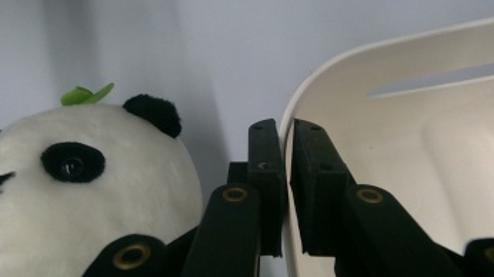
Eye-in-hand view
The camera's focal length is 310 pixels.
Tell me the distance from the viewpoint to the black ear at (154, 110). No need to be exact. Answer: 19 cm
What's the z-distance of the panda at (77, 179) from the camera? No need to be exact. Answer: 15 cm
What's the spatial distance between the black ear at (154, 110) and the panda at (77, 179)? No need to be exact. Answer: 6 cm
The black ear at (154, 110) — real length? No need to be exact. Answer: 3 cm
